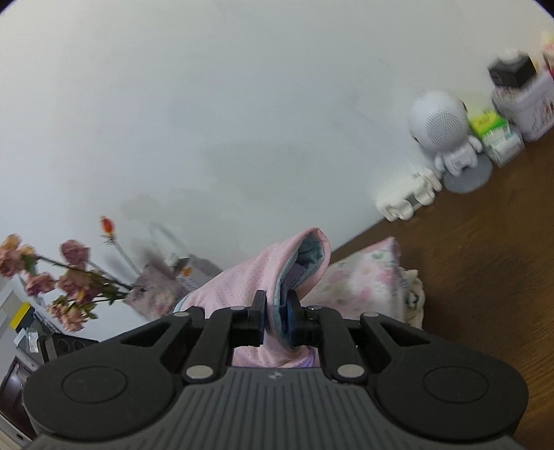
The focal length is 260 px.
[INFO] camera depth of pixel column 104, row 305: 0.908 metres
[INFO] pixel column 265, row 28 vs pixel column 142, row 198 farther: Pixel column 142, row 198
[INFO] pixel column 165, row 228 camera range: 0.524 metres
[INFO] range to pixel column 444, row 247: 0.254 metres
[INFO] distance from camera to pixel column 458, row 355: 0.054 metres
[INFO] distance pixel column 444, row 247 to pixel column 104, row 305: 1.181 metres
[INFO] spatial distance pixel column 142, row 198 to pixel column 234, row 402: 0.528 metres
